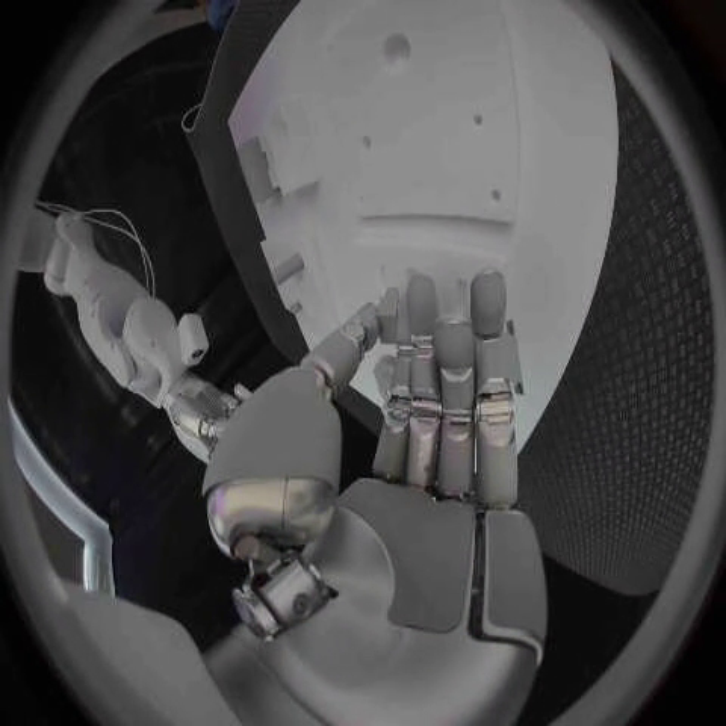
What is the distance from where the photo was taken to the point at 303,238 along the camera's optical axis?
19.7 centimetres

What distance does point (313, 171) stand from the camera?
5.66 inches

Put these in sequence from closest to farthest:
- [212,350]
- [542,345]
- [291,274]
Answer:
[542,345], [291,274], [212,350]

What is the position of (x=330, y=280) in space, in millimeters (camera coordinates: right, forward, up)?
(-40, 220, 74)

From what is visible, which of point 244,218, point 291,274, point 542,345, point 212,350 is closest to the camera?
point 542,345

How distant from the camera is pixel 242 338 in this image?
1.17 m

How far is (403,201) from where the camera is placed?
0.365 feet

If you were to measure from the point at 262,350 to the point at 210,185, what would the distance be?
41.78 inches

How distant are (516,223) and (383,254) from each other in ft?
0.30

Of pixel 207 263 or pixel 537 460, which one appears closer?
pixel 537 460

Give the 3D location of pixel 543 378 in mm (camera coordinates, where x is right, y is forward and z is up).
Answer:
(124, 110, -8)

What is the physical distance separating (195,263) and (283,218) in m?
1.04

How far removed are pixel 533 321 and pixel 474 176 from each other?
0.249ft

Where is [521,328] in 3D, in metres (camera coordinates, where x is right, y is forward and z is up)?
(0.099, 0.108, 0.018)

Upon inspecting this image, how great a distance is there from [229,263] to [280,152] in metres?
1.11

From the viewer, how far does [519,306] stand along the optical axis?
0.334 ft

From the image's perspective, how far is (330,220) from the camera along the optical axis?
17.0 centimetres

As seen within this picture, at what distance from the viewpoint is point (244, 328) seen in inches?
45.53

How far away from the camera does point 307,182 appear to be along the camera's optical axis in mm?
146

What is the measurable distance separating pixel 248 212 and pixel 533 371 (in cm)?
42.9

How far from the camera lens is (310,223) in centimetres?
19.0

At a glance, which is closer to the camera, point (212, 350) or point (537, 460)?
point (537, 460)
